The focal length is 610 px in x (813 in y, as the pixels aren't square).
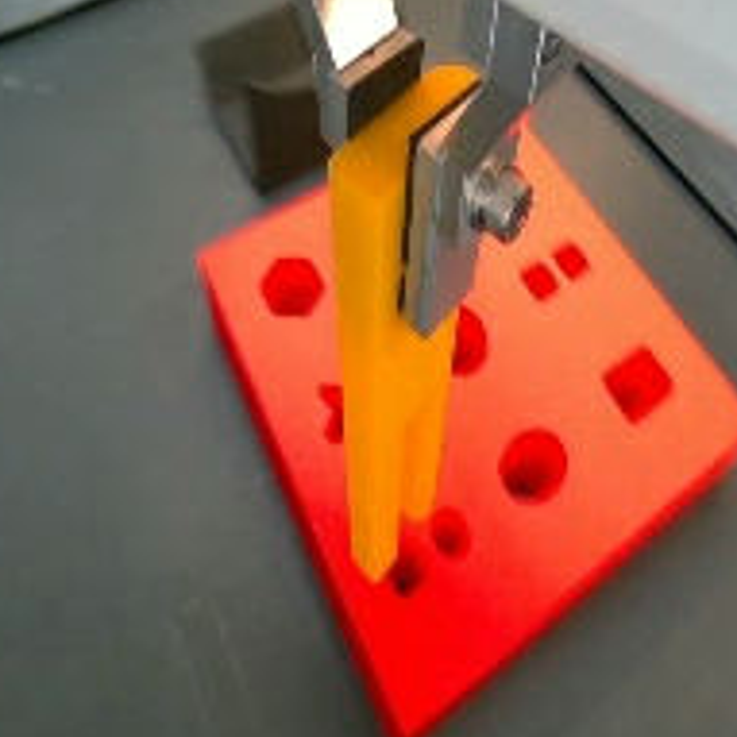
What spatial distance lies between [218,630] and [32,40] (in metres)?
0.422

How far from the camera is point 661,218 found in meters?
0.453

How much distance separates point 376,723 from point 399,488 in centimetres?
13.3

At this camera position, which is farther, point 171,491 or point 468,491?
point 171,491

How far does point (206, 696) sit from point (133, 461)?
113mm

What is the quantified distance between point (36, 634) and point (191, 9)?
0.411m

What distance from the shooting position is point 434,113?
0.136 metres

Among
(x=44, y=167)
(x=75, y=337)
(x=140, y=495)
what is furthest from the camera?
(x=44, y=167)

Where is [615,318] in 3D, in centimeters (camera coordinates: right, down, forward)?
(14.2, -2.2, 34.9)

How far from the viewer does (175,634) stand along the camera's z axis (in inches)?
12.27

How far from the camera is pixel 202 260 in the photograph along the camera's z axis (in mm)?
354

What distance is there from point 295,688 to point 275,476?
9.0 cm

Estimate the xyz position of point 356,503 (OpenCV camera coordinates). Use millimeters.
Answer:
(-4, 35, 207)

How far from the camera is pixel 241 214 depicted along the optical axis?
436 mm

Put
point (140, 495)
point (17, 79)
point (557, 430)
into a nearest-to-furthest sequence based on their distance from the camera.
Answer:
point (557, 430) < point (140, 495) < point (17, 79)

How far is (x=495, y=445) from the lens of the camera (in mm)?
311

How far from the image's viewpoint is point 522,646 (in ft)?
0.939

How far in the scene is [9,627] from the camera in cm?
30.9

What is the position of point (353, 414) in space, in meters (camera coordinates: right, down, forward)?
(-0.004, 0.010, 0.173)

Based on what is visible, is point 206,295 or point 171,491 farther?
point 206,295

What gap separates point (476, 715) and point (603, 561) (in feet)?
0.283

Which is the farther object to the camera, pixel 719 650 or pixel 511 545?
pixel 719 650

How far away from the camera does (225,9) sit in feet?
1.763
